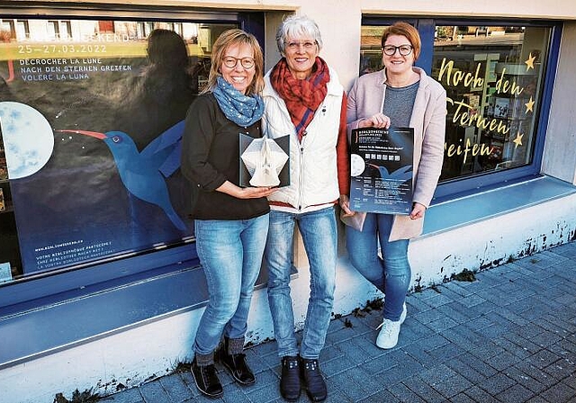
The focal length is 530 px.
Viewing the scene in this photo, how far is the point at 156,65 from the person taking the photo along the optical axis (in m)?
3.20

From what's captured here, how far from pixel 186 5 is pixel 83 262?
1641mm

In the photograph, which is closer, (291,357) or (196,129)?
(196,129)

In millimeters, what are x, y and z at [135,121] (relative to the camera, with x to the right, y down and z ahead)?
(-926, -484, 3221)

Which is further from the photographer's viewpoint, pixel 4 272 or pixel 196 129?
pixel 4 272

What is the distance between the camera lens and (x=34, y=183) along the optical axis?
2.98 m

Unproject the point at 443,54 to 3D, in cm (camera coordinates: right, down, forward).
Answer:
(130, -123, 444)

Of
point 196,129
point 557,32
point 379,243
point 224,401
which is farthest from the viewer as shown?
point 557,32

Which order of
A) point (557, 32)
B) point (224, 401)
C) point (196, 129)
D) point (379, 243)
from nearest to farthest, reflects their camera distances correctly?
1. point (196, 129)
2. point (224, 401)
3. point (379, 243)
4. point (557, 32)

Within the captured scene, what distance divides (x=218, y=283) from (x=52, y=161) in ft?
3.92

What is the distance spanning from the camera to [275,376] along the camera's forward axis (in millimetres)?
3205

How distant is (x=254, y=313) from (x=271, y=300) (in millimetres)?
403

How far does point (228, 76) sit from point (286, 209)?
768 millimetres

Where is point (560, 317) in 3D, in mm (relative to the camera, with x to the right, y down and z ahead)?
(2033, 864, 3961)

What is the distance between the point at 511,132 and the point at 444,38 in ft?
5.09

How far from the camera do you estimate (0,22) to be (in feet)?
8.66

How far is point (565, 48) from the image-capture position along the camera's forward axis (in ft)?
16.9

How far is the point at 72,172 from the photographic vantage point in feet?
10.1

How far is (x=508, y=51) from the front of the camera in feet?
16.5

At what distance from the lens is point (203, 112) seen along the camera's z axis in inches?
98.0

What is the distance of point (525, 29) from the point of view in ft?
16.4

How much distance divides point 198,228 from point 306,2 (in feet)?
4.83

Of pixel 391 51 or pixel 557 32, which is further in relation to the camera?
pixel 557 32
